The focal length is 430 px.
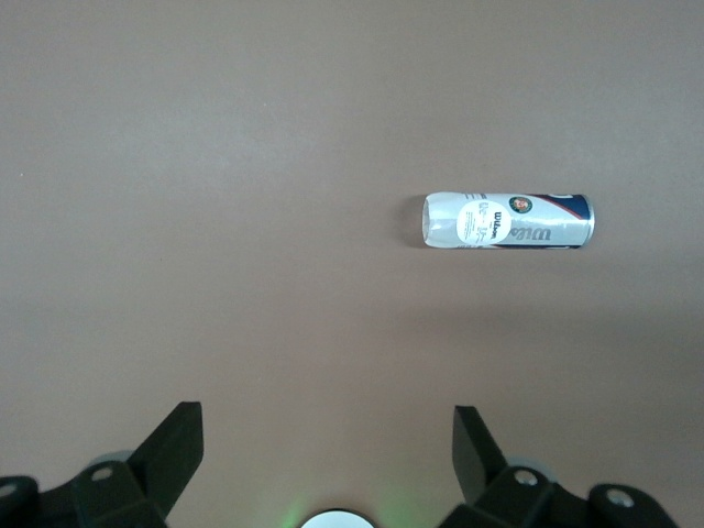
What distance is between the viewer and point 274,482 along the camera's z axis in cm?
69.6

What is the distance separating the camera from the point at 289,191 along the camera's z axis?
2.019 ft

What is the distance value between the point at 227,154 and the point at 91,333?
0.350 m

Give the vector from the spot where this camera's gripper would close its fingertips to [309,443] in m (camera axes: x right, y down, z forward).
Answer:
(-0.063, 0.220, 0.520)

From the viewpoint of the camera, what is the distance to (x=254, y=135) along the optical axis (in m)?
0.602

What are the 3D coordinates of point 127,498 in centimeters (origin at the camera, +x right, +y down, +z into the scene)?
(-4.9, 5.0, 9.1)

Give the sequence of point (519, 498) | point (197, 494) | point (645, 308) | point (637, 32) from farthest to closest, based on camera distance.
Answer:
1. point (197, 494)
2. point (645, 308)
3. point (637, 32)
4. point (519, 498)

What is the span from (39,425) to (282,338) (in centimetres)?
42.4

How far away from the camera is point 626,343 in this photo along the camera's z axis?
652 mm

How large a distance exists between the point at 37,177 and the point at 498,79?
67.4cm

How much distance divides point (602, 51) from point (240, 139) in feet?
1.693

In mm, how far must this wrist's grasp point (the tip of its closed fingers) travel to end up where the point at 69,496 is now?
86

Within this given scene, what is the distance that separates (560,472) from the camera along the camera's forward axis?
689 millimetres

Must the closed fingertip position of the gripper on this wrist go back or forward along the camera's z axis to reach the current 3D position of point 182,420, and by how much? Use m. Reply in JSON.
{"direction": "back", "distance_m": 0.030}

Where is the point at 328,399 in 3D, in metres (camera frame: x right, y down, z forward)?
(-0.043, 0.206, 0.670)

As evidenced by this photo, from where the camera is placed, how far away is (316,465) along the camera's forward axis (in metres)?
0.690

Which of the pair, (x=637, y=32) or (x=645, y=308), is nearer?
(x=637, y=32)

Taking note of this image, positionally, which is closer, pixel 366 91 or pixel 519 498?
pixel 519 498

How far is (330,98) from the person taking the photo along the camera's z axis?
0.593m

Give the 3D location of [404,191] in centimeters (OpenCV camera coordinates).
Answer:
(7.0, -11.1, 61.5)

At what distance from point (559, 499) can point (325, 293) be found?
548 mm

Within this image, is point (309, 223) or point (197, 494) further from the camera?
point (197, 494)

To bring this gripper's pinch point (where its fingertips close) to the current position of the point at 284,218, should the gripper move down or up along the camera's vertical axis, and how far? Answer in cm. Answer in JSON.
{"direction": "up", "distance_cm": 13.6}

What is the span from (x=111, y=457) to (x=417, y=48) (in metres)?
0.781

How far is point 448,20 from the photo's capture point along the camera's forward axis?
0.575 meters

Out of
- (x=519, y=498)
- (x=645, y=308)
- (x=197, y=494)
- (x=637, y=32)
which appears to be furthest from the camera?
(x=197, y=494)

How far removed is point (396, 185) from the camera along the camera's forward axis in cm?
61.3
